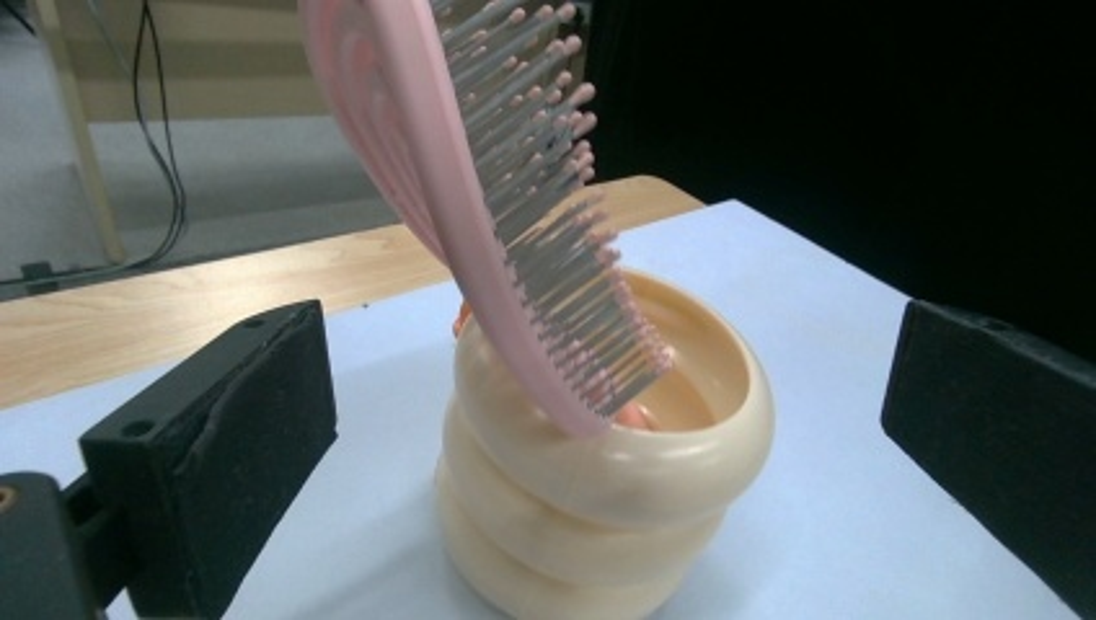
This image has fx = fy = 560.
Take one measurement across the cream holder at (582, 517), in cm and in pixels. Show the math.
Physical size ≈ 10.2 cm
Opposite edges: (443, 445), (769, 445)
Size in pixels = 769 - 443 = 326 px
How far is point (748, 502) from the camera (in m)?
0.262
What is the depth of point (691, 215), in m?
0.505
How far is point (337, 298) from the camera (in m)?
0.340
